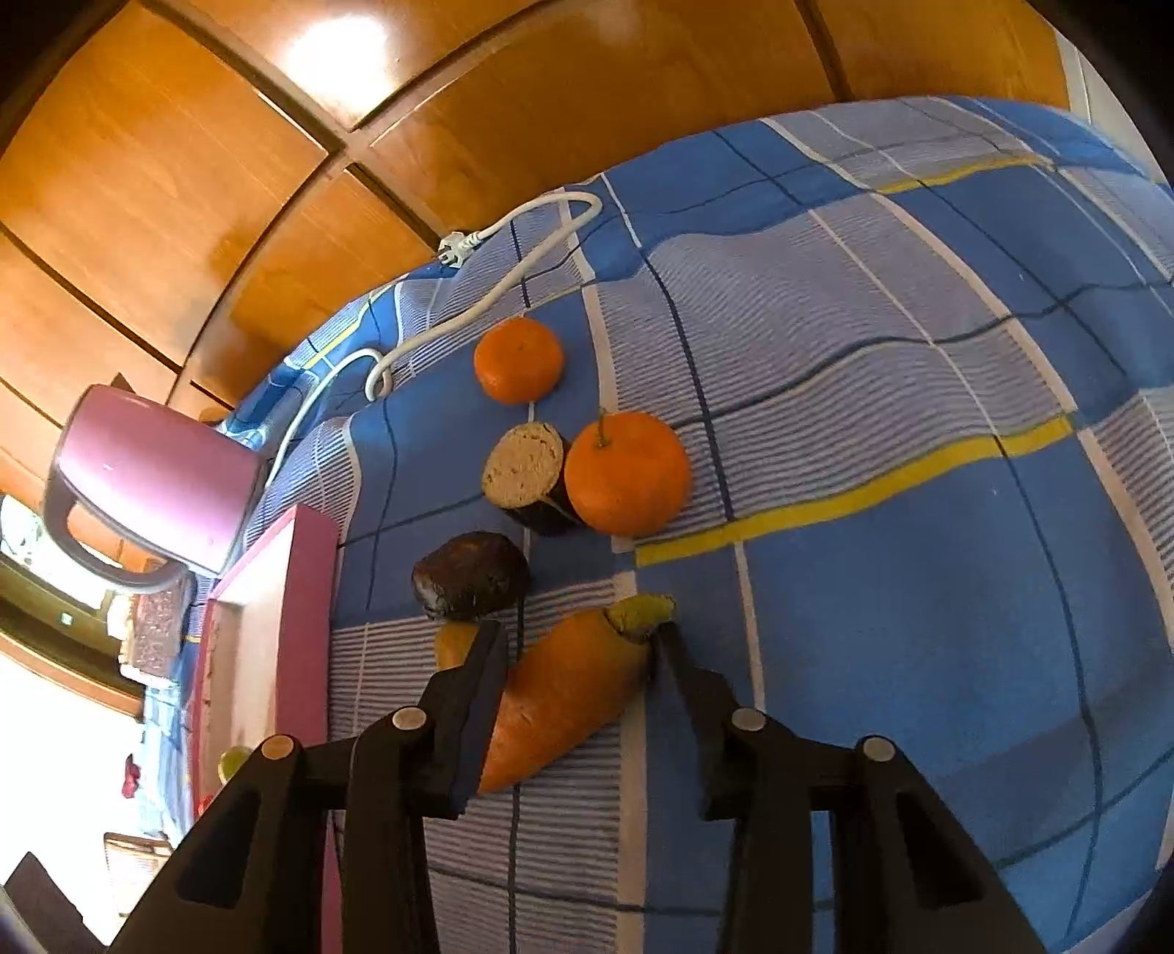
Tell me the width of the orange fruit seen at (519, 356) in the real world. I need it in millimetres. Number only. 40
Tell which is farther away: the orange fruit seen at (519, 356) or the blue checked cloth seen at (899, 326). orange fruit
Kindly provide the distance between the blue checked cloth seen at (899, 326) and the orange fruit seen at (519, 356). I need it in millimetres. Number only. 153
